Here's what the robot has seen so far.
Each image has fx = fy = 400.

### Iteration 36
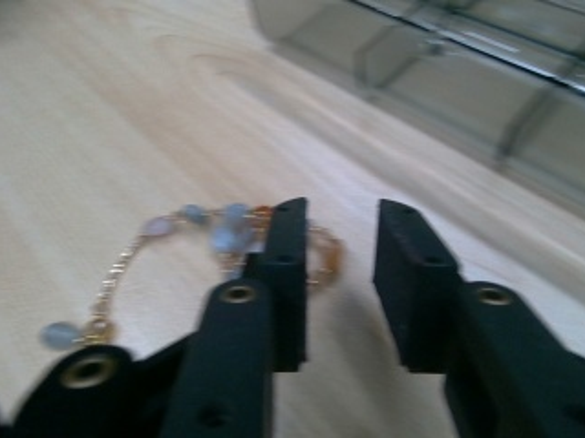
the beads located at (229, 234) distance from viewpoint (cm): 13.8

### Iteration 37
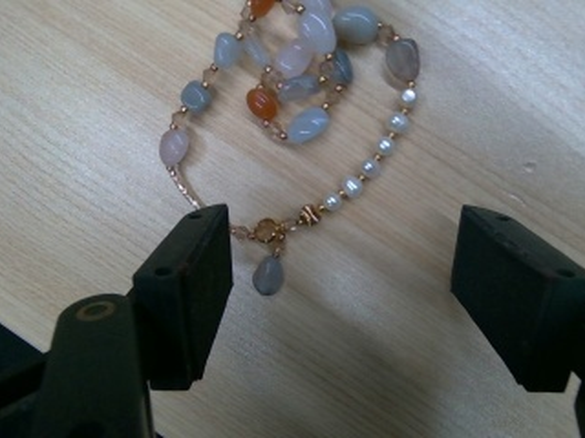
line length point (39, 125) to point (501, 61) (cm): 13.5

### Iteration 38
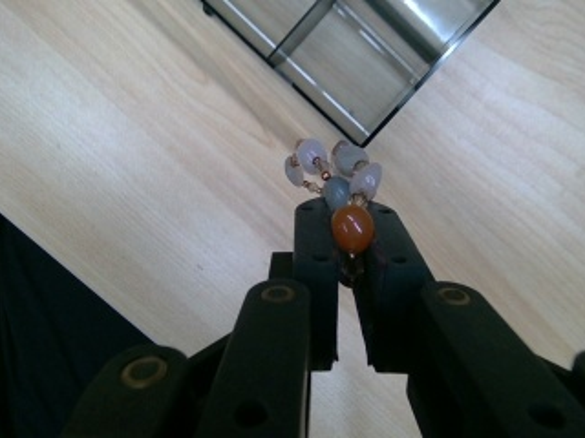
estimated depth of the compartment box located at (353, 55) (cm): 21.2
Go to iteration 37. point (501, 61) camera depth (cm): 10.1
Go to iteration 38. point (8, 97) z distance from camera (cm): 22.5
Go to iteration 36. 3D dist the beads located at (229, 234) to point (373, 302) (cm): 5.4
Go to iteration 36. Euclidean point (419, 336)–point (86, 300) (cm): 11.0
